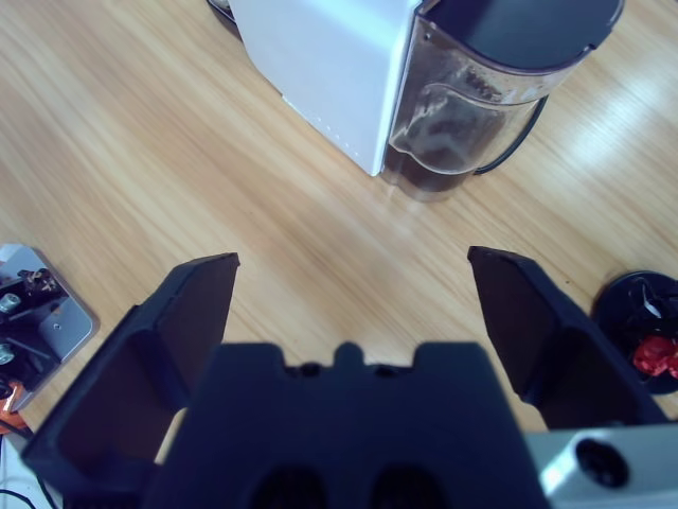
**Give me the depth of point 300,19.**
The depth is 19.6 centimeters.

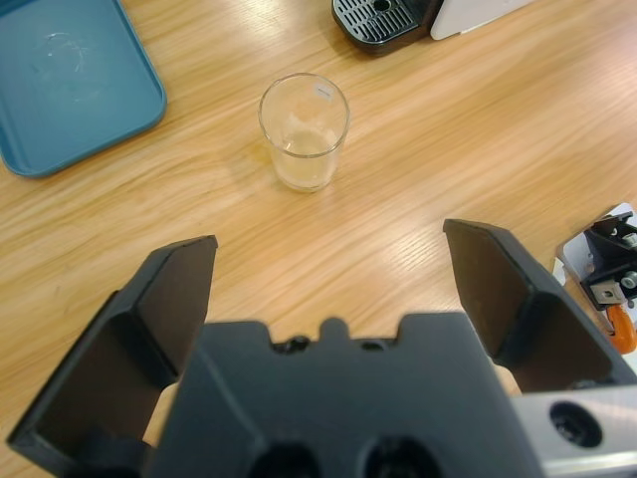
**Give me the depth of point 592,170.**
The depth is 34.0 centimeters.

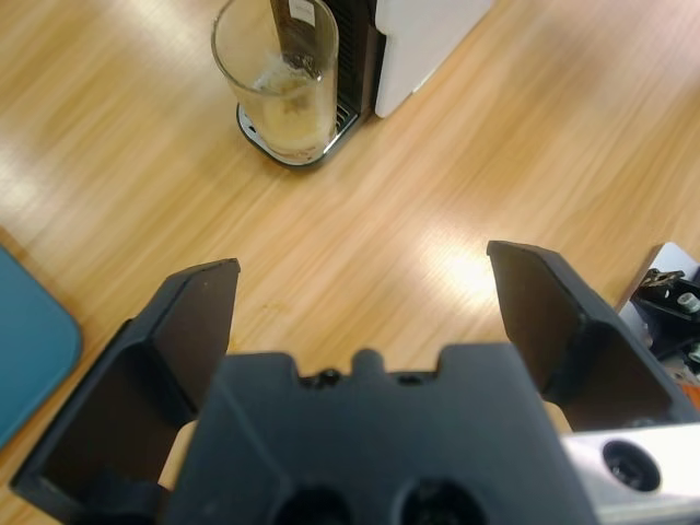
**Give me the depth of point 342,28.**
The depth is 20.3 centimeters.

